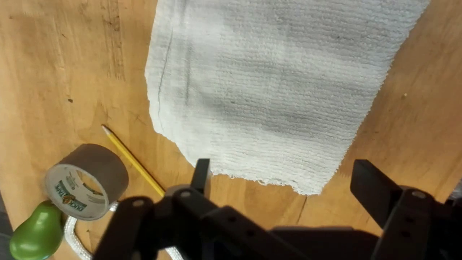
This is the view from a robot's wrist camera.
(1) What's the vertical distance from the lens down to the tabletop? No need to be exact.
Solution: 27 centimeters
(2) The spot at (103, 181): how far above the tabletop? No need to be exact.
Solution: 3 centimeters
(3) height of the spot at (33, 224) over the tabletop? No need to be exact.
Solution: 3 centimeters
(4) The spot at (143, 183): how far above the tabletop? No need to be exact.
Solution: 0 centimeters
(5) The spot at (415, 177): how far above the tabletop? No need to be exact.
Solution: 0 centimeters
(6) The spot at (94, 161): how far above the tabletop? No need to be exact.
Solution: 2 centimeters
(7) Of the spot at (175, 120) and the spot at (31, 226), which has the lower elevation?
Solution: the spot at (175, 120)
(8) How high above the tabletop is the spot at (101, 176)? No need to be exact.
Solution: 3 centimeters
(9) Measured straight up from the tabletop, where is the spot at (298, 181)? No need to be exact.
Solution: 2 centimeters
